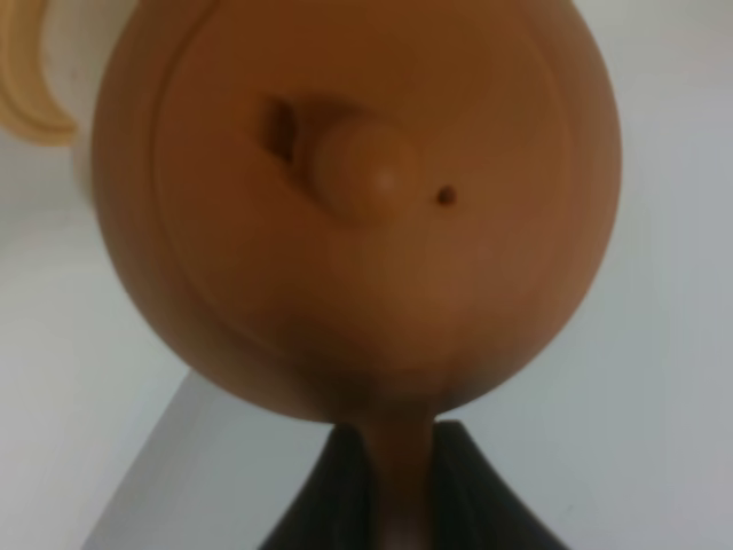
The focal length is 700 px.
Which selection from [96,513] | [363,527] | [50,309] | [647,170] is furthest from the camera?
[96,513]

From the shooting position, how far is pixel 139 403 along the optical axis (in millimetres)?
377

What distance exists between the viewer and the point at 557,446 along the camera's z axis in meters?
0.40

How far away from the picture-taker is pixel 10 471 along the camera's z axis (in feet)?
0.96

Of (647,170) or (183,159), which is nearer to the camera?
(183,159)

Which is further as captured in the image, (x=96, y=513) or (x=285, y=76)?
(x=96, y=513)

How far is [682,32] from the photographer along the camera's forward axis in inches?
13.69

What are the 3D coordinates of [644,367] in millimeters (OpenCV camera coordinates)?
(151, 50, 387)

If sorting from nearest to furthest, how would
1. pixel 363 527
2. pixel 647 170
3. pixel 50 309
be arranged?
pixel 363 527 < pixel 50 309 < pixel 647 170

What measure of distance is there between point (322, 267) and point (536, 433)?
319 millimetres

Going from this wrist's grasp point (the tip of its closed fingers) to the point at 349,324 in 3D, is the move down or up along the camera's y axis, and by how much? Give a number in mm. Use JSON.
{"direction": "up", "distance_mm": 22}

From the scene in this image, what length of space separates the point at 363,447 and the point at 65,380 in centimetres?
22.3

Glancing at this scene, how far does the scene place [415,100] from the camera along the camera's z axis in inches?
4.28

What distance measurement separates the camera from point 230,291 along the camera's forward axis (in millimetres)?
108

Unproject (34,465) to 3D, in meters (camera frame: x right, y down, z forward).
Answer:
(-0.147, 0.083, 0.311)

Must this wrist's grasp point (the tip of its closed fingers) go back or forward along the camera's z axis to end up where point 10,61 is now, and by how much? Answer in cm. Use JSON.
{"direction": "forward", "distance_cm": 4.0}

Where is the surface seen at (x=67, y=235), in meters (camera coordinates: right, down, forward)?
(-0.099, -0.014, 0.230)

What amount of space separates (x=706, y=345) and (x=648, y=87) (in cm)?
14.1

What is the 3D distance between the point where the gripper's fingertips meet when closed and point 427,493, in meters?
0.02

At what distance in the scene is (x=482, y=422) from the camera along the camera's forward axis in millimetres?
397

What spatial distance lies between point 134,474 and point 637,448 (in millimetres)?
302

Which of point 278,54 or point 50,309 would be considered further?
point 50,309

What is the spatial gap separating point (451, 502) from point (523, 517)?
0.01 metres

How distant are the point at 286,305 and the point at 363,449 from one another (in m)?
0.03

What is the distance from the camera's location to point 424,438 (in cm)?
10.6

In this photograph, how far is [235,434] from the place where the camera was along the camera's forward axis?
17.46 inches

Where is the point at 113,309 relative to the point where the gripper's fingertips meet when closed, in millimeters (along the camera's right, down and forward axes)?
(-108, -16, 170)
